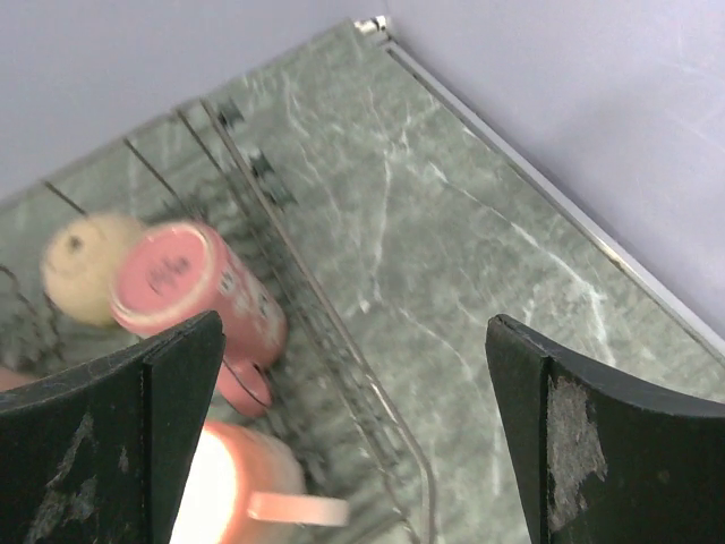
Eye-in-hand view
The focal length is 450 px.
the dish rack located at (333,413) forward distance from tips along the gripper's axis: 5.6 cm
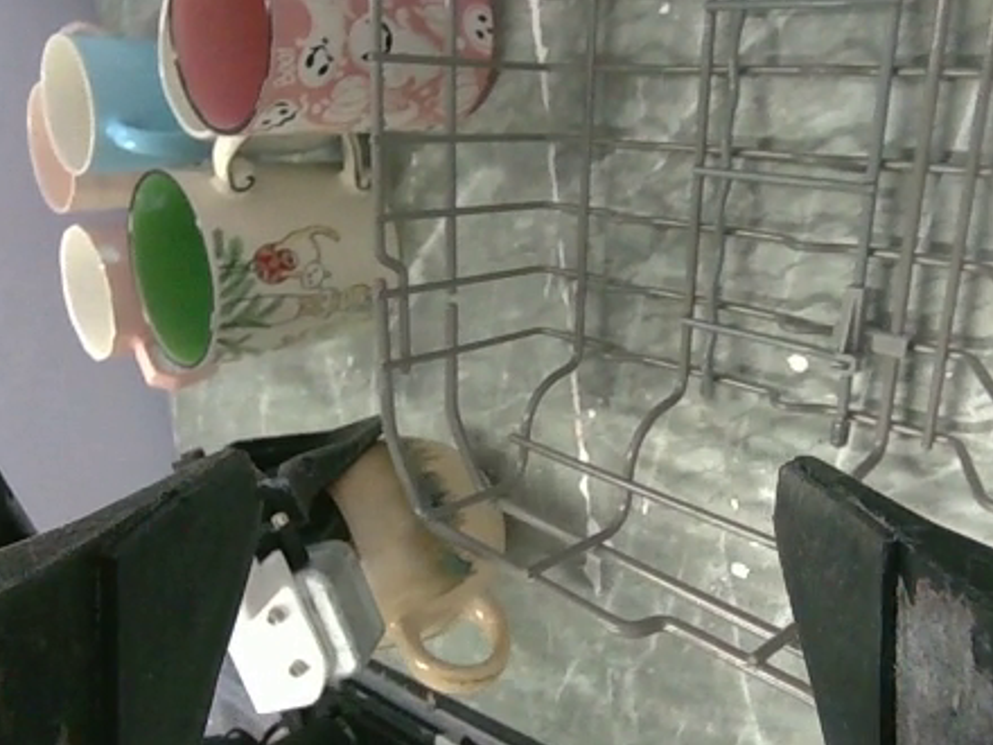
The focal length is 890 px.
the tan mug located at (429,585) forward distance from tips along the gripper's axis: 9.6 cm
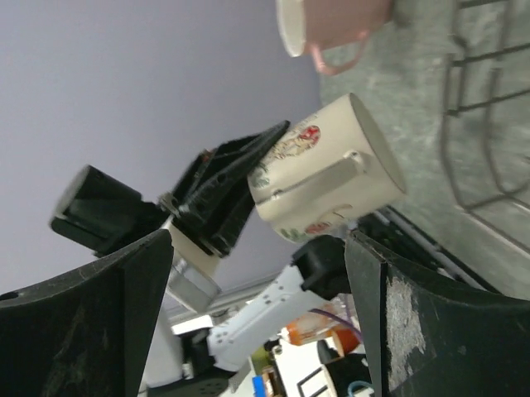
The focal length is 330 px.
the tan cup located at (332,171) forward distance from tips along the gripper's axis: 8.6 cm
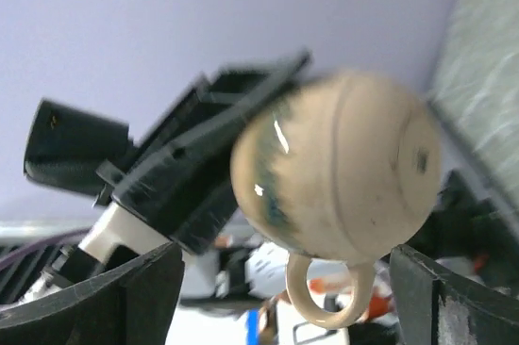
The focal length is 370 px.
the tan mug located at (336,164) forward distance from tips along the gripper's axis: 2.5 cm
